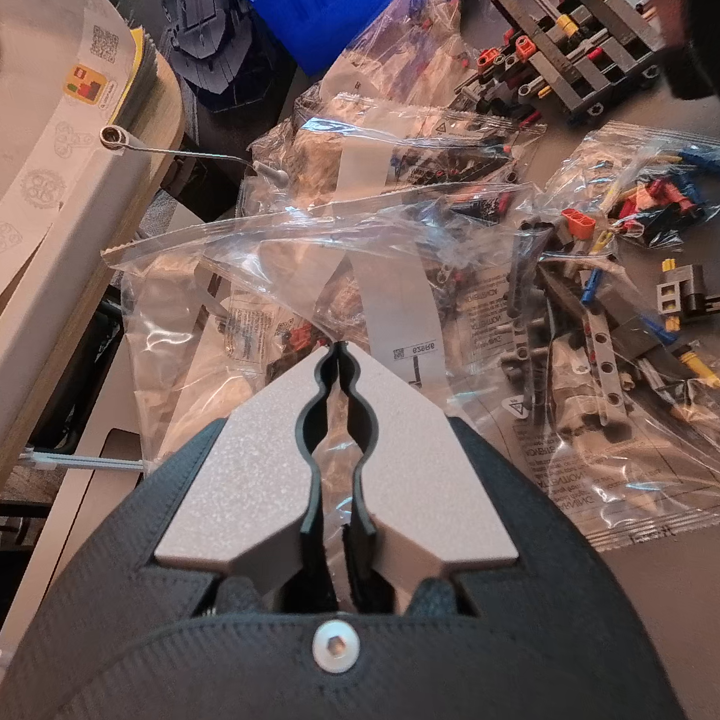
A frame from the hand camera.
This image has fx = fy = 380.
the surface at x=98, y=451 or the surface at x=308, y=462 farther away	surface at x=98, y=451
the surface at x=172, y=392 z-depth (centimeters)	37
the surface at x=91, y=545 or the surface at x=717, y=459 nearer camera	surface at x=91, y=545
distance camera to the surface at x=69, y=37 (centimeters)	19
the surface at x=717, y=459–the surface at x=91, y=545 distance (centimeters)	23
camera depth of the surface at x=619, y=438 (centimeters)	18
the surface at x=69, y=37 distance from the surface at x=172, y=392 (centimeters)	27
